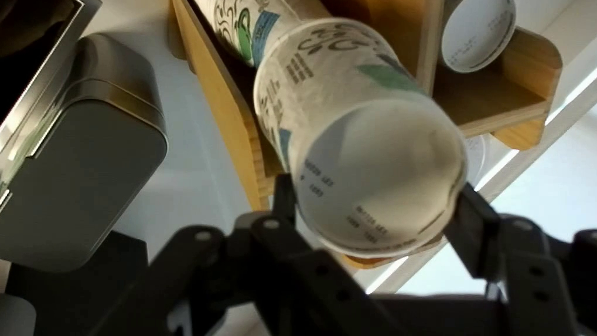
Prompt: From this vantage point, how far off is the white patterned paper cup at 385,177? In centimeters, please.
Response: About 15.5 cm.

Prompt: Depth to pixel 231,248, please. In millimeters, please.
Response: 119 mm or so.

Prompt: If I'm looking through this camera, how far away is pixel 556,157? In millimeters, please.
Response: The depth is 960 mm.

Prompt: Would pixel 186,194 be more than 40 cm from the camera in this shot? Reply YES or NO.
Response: YES

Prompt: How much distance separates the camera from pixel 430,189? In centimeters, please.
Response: It's roughly 15.7 cm from the lens.

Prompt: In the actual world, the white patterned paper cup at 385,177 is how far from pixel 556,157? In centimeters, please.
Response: That's roughly 96.7 cm.

